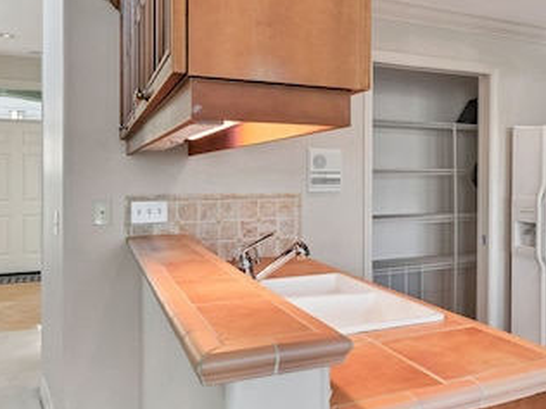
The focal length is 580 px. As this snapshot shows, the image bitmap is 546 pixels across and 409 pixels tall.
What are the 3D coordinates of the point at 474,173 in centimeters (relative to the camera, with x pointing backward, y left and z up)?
(-463, -167, 26)

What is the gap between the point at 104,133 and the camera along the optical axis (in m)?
2.69

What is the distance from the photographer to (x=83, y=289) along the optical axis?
2.70 metres

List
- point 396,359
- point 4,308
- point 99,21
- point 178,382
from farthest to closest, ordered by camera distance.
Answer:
point 4,308, point 99,21, point 178,382, point 396,359

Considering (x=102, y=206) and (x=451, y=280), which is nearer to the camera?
(x=102, y=206)

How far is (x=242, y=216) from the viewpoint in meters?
3.01

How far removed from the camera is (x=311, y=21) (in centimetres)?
101

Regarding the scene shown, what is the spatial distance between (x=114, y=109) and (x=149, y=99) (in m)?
1.38

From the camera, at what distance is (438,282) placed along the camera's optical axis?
4564 millimetres

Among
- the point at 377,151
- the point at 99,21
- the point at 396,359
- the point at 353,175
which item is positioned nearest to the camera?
the point at 396,359

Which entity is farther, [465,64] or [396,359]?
[465,64]

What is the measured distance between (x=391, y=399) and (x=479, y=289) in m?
3.10

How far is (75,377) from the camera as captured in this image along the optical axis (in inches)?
107

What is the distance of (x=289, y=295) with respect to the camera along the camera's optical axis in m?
2.42

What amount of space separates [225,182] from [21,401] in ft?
5.78

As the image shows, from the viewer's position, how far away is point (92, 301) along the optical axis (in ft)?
8.91

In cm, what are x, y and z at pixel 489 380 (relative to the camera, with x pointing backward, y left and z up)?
(-112, -43, -35)

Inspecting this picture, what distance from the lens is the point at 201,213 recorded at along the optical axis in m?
2.90

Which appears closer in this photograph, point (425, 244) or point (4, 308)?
point (425, 244)

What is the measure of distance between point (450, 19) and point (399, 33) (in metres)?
0.36

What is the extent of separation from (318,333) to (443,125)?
3.67 meters

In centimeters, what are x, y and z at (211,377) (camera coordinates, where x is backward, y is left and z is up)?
(-89, 8, -25)

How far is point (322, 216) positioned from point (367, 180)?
357 millimetres
